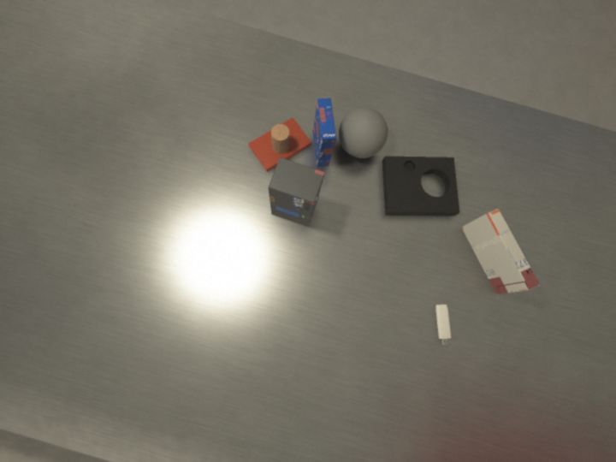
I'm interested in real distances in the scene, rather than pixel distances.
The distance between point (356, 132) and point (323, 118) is 47 mm.
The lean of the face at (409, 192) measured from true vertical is 90 deg.
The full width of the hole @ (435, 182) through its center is 38 mm.
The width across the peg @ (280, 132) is 22 mm.
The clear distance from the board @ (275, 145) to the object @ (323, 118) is 4 mm.
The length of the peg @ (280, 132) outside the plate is 37 mm.
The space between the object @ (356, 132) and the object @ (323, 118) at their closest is 13 mm.
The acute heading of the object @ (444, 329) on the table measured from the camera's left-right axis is 88 deg.
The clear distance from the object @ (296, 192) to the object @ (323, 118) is 45 mm.
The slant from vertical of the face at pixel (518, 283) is 0 deg.
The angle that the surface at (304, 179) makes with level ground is 0 deg.
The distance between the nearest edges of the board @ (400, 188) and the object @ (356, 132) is 11 mm.
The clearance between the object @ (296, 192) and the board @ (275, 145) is 30 mm.
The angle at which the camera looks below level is 76 deg.
